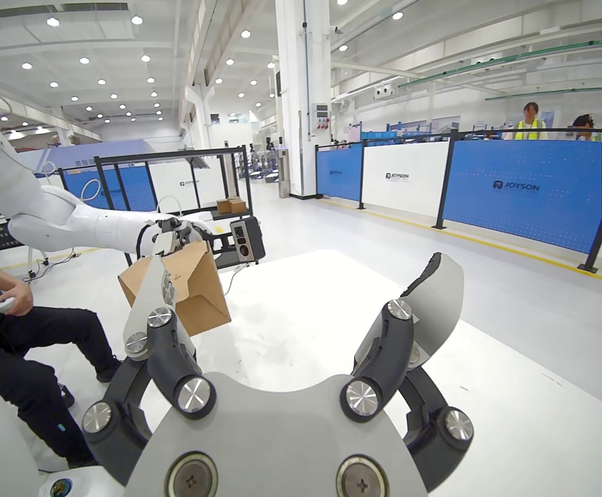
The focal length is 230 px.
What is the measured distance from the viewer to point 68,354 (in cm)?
130.1

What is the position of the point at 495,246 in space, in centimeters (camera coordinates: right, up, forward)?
(203.1, -1.1, 207.5)

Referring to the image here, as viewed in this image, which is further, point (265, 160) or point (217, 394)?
point (265, 160)

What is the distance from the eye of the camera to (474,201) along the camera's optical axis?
2228mm

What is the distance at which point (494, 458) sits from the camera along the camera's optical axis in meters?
0.231

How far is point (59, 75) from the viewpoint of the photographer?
431.8 centimetres

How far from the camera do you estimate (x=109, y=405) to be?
0.067 m

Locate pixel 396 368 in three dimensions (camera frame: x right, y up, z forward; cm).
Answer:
(3.1, -3.4, 6.2)

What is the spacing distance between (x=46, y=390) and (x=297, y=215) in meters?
3.107

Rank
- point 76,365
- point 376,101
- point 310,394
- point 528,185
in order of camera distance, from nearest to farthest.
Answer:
point 310,394
point 76,365
point 528,185
point 376,101

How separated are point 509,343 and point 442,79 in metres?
5.420

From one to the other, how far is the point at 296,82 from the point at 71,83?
16.426ft

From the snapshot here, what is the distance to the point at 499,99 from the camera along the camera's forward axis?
3.746 m

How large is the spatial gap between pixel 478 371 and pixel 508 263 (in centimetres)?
214.1

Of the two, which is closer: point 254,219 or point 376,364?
point 376,364

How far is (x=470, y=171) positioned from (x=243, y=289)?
269.4 cm

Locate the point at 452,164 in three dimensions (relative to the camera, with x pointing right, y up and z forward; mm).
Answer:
(1776, 871, 2319)

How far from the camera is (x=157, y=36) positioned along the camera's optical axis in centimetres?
431.4

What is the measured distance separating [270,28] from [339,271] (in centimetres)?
576.7

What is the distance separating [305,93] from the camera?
3799mm

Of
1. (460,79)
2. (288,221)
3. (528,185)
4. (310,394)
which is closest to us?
(310,394)

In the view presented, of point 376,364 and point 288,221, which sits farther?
point 288,221

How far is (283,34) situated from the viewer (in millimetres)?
3584
